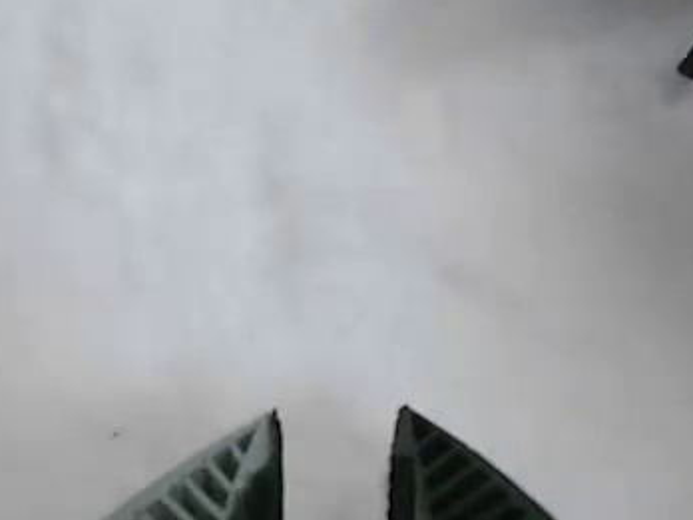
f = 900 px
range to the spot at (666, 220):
14 cm
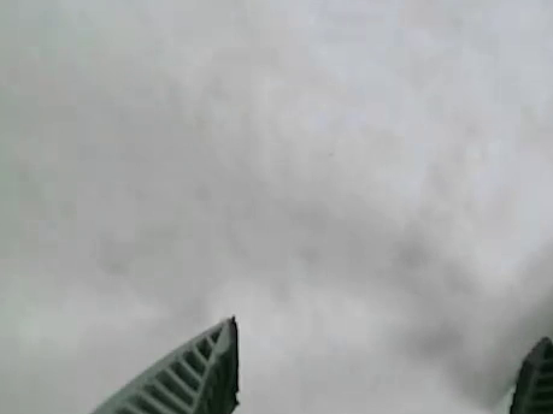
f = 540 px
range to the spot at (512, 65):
11 cm
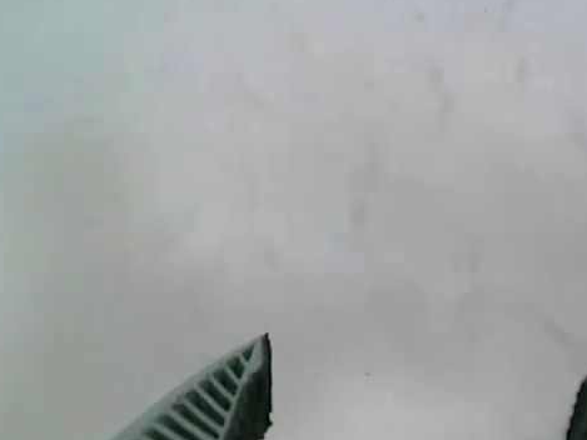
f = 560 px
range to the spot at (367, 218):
18 cm
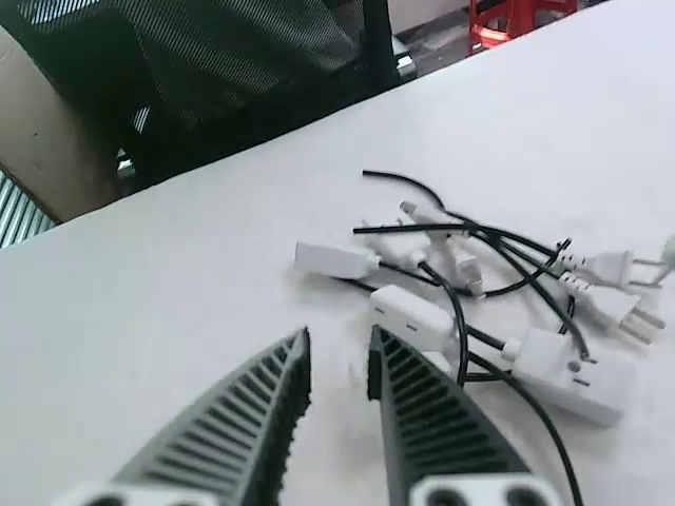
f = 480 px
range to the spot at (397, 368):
11 cm
